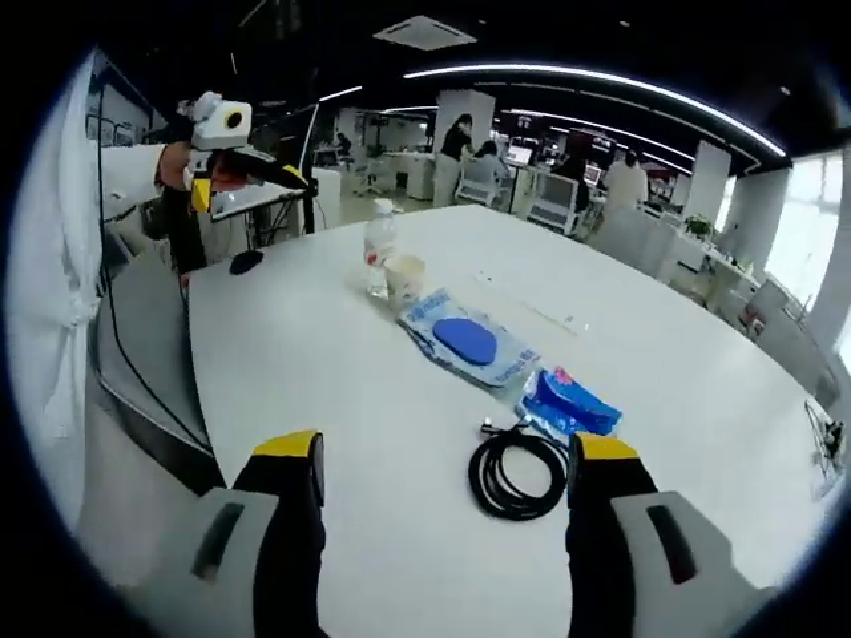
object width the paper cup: 2.3 inches
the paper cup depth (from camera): 18.2 inches
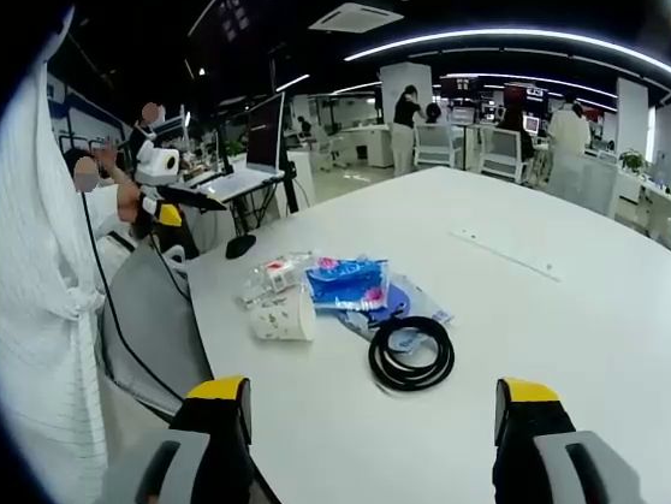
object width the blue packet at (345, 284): 5.1 inches
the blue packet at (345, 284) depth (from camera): 16.2 inches
